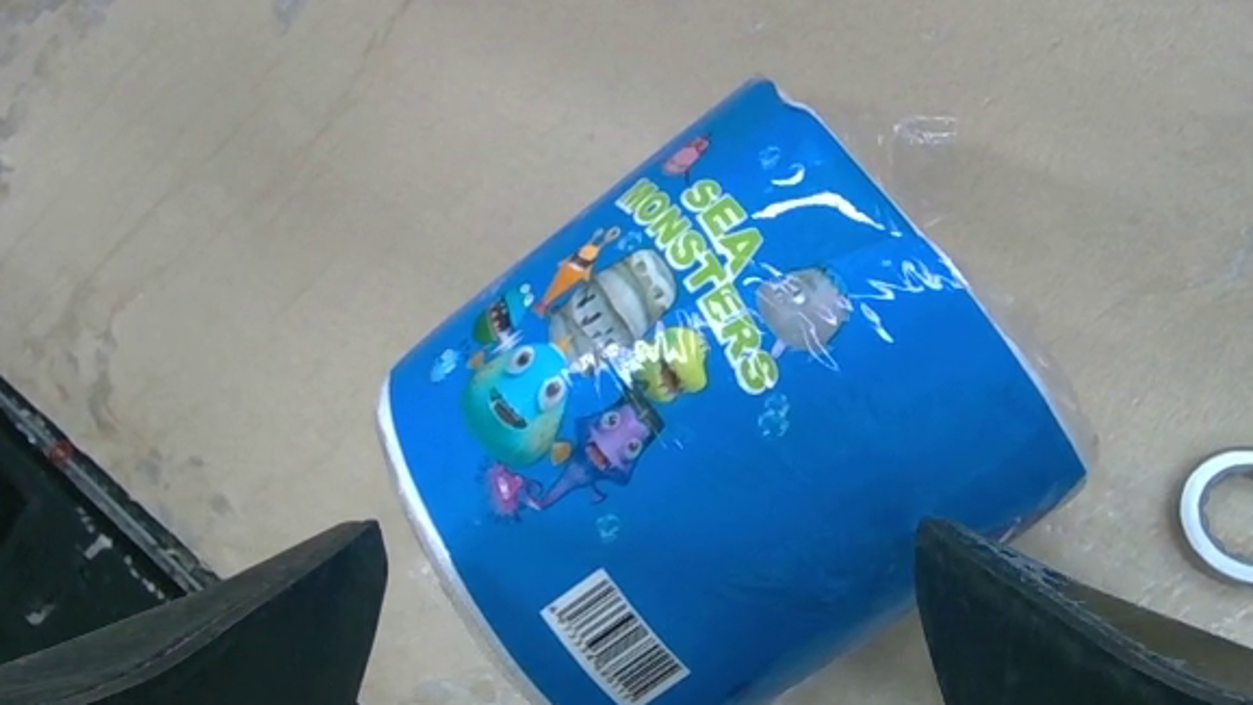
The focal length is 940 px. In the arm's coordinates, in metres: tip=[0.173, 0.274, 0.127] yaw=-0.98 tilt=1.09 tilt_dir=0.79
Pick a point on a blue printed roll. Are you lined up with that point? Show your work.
Blue printed roll: pixel (731, 389)
Going straight down, the gripper lands at: (665, 535)
Offset right in the image ≈ 0.013 m
Offset up in the image ≈ 0.024 m
Image right, in the arm's axes = (cos(yaw), sin(yaw)) = (cos(-0.98), sin(-0.98)) = (0.557, -0.830)
Image up, in the arm's axes = (-sin(yaw), cos(yaw)) = (0.830, 0.557)
Move = offset right × image right + offset up × image up = 0.013 × (0.557, -0.830) + 0.024 × (0.830, 0.557) = (0.027, 0.003) m
New position = tip + move = (0.173, 0.274) + (0.027, 0.003) = (0.200, 0.277) m
Length of the move = √(0.027² + 0.003²) = 0.027 m
Lined up (within 0.02 m)? 0.027 ≥ 0.02, so no
